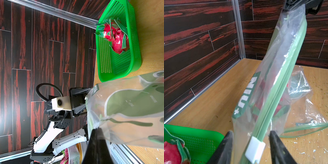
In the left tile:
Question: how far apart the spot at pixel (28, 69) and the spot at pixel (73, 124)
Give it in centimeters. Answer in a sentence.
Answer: The 3D distance between the spot at pixel (28, 69) and the spot at pixel (73, 124) comes to 60.3 centimeters.

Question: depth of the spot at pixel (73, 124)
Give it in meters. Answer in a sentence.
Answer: The camera sees the spot at pixel (73, 124) at a depth of 0.932 meters.

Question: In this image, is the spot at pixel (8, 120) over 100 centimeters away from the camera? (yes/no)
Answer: no

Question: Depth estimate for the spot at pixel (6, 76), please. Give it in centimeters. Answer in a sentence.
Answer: The z-distance from the camera to the spot at pixel (6, 76) is 71.0 centimeters.

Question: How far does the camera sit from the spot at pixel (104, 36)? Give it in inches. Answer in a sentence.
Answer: The depth of the spot at pixel (104, 36) is 20.9 inches.

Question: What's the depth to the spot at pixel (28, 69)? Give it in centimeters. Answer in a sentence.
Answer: The spot at pixel (28, 69) is at a depth of 74.3 centimeters.

